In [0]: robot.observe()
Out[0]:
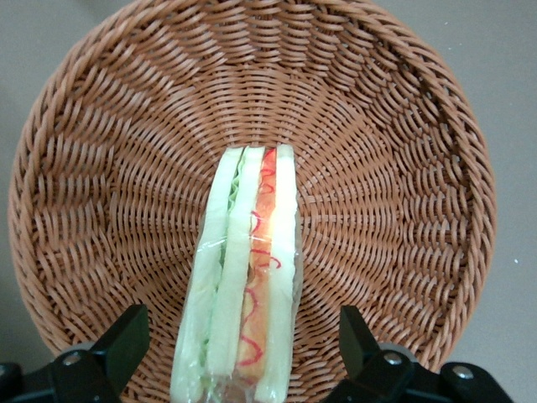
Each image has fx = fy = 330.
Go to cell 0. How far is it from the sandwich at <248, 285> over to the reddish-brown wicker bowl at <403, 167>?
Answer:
roughly 15.1 cm
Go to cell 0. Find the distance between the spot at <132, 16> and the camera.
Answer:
roughly 18.7 cm
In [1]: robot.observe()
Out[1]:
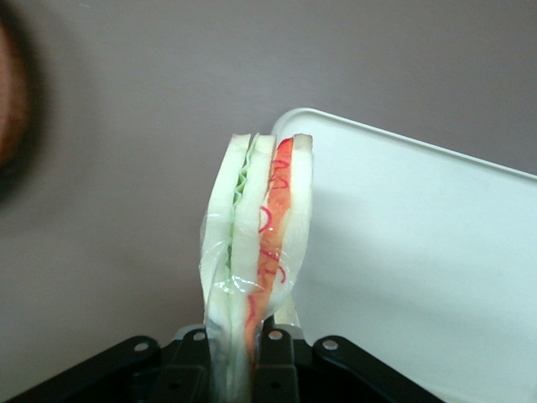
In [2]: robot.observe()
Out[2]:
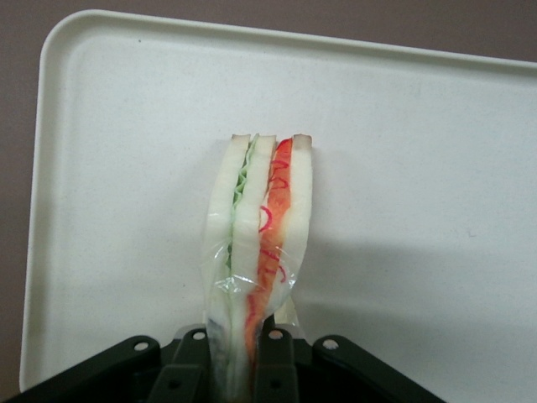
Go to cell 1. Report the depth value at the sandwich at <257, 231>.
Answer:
roughly 13.6 cm
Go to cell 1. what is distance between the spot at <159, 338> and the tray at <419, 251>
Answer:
roughly 32.4 cm
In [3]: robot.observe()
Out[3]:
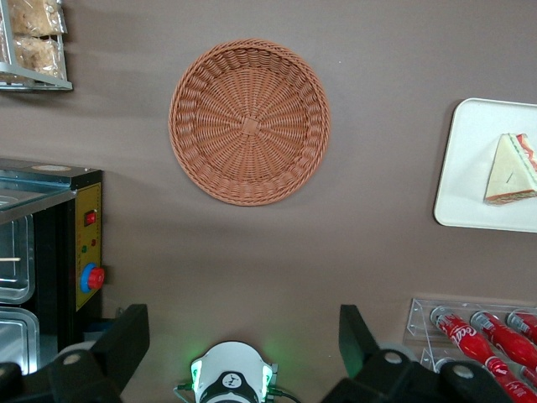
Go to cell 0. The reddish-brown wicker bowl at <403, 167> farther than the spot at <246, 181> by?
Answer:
roughly 4.5 cm
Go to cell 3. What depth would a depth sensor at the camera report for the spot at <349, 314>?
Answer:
roughly 13.4 cm
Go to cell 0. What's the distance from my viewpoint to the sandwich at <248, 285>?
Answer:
roughly 15.2 cm
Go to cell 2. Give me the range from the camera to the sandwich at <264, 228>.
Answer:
roughly 13.8 cm
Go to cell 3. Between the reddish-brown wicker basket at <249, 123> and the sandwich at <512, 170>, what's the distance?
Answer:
roughly 52.7 cm
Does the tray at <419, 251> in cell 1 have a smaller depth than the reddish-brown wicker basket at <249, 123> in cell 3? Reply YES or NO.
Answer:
YES
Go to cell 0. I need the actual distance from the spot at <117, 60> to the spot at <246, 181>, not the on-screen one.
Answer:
roughly 10.9 cm
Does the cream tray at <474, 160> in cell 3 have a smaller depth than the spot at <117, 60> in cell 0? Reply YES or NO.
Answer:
NO
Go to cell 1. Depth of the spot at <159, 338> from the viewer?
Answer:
roughly 40.1 cm
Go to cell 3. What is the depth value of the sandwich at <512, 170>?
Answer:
roughly 64.1 cm
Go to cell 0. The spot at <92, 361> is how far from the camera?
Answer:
roughly 10.4 cm
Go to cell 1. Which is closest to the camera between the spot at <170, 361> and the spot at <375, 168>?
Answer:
the spot at <170, 361>
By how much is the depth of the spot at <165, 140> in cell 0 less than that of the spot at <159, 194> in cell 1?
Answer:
14.5 cm
